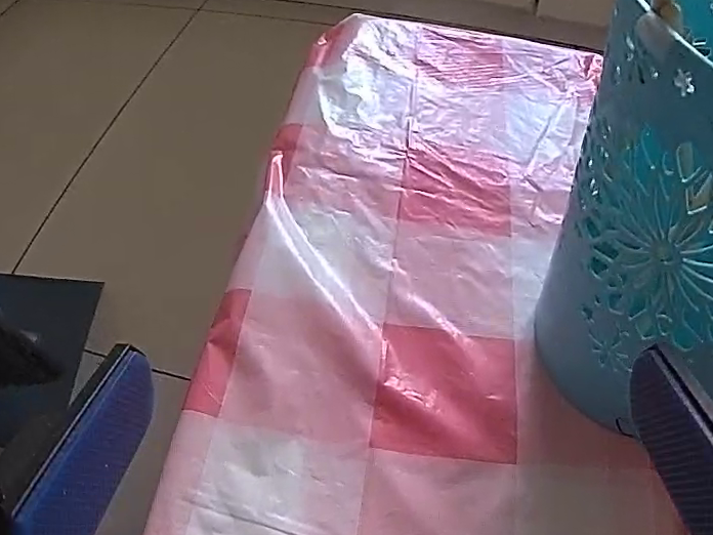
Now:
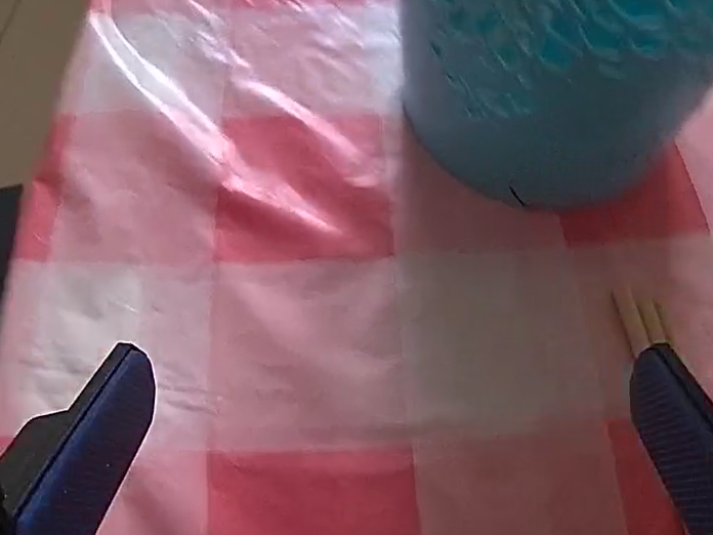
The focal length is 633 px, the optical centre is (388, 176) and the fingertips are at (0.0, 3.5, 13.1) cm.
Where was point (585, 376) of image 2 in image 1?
out of view
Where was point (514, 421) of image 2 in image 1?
out of view
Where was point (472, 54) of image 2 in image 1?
[617, 324]
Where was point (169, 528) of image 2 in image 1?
out of view
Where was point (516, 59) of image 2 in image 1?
[653, 336]
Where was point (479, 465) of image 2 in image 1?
out of view
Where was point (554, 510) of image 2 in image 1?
out of view
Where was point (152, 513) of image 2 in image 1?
out of view
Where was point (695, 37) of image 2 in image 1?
out of view
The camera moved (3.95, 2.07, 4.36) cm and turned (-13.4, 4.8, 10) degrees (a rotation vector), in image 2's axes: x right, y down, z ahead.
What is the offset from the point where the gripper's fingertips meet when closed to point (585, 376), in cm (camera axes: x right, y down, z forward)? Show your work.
In image 1: out of view, so can't triangulate
Estimated depth ≈ 17.0 cm
Right of the camera ≈ 5.7 cm
Down from the camera ≈ 5.8 cm
Offset = (right, down, depth) − fingertips = (5.7, 5.8, 17.0) − (0.0, 3.5, 13.1) = (5.7, 2.3, 3.9) cm
Would the fingertips close on that exact spot? no
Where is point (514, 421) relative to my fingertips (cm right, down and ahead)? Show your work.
In image 1: out of view, so can't triangulate
Estimated depth ≈ 16.2 cm
Right of the camera ≈ 3.5 cm
Down from the camera ≈ 6.7 cm
Offset = (right, down, depth) − fingertips = (3.5, 6.7, 16.2) − (0.0, 3.5, 13.1) = (3.5, 3.2, 3.1) cm
Would the fingertips close on that exact spot? no
